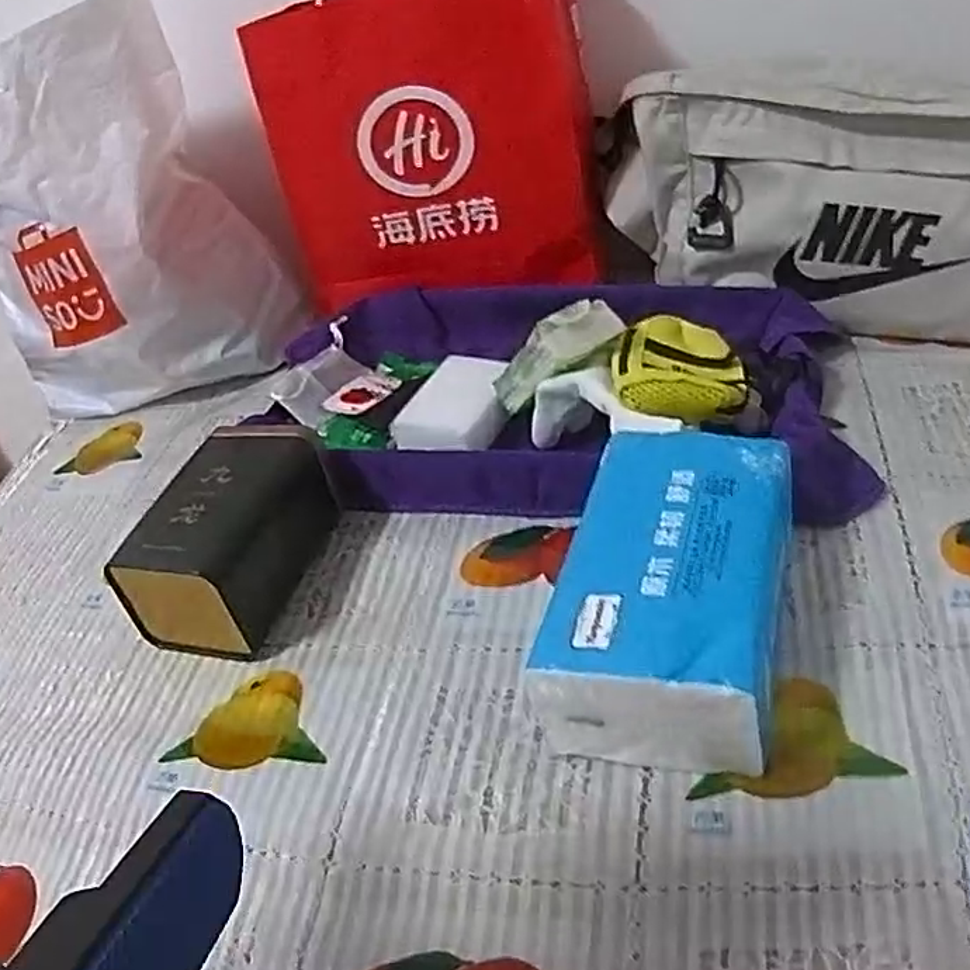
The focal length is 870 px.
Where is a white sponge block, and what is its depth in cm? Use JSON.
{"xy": [447, 401], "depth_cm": 50.7}
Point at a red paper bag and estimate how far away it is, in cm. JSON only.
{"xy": [432, 131], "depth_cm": 55.0}
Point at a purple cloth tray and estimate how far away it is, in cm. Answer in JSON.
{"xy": [450, 474], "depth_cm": 46.7}
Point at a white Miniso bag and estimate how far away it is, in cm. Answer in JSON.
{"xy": [100, 214], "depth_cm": 49.6}
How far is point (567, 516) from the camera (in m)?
0.469
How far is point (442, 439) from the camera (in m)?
0.488
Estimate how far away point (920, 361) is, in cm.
55.2
